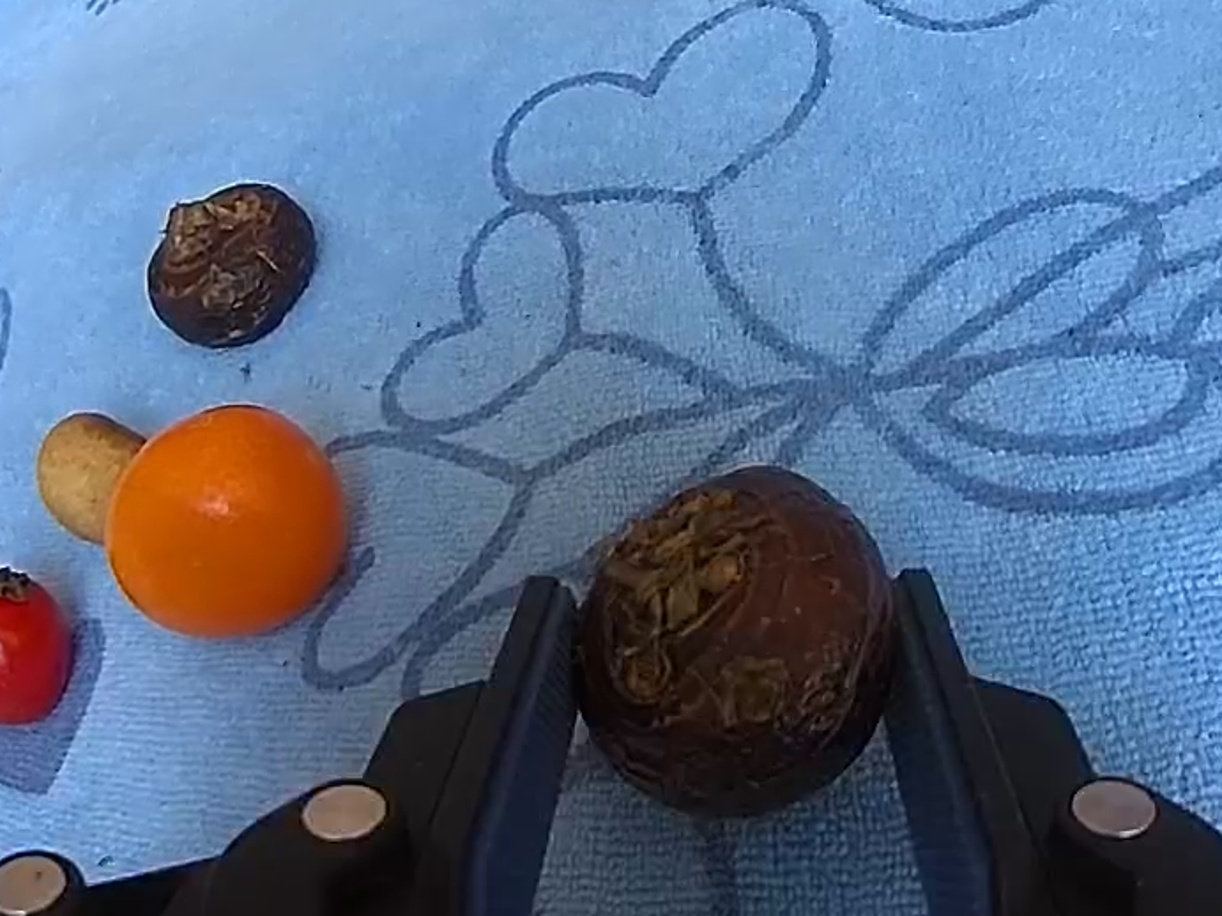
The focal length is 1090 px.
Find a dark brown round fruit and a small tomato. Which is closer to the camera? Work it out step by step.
Dark brown round fruit: pixel (740, 639), depth ≈ 10.4 cm
Small tomato: pixel (0, 642), depth ≈ 15.7 cm
Depths: 10.4 < 15.7
Closer to the camera: dark brown round fruit
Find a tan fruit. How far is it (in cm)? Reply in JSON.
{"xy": [85, 474], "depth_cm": 18.1}
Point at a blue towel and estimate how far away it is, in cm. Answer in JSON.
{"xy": [1093, 152], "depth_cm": 18.6}
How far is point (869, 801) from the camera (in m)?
0.123
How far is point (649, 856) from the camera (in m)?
0.125
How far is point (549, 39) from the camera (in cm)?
26.2
